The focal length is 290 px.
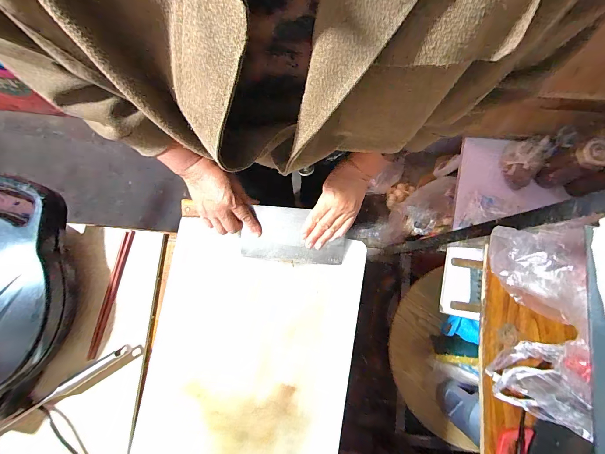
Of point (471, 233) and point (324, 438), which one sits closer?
point (324, 438)

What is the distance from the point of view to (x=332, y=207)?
0.477m

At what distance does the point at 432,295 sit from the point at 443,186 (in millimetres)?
420

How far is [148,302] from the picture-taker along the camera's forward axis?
531 millimetres

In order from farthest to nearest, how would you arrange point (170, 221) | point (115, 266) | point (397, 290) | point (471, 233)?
point (170, 221)
point (397, 290)
point (471, 233)
point (115, 266)

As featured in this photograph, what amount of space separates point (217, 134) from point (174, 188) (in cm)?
128.6

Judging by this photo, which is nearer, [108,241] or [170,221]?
[108,241]

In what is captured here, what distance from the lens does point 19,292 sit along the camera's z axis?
1.434 feet

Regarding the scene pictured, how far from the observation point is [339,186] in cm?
47.0

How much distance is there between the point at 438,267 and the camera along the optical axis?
3.121 feet

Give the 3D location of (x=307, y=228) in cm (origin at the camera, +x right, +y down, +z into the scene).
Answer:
(0.9, 0.2, 50.8)

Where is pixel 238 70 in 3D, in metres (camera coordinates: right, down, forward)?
(-0.040, -0.097, 0.180)

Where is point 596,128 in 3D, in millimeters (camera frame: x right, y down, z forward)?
(719, -240, 703)

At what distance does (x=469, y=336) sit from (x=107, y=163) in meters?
1.618

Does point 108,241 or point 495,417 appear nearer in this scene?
point 108,241

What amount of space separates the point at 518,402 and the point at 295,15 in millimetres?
753

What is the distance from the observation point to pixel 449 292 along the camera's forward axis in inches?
29.10

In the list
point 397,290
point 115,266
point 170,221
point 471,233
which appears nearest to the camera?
point 115,266

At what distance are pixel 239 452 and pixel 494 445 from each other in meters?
0.521

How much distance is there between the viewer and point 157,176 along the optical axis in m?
1.368

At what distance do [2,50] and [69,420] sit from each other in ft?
1.884

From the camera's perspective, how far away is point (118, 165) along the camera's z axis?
1.393 metres

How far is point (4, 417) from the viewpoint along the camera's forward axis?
1.606 feet
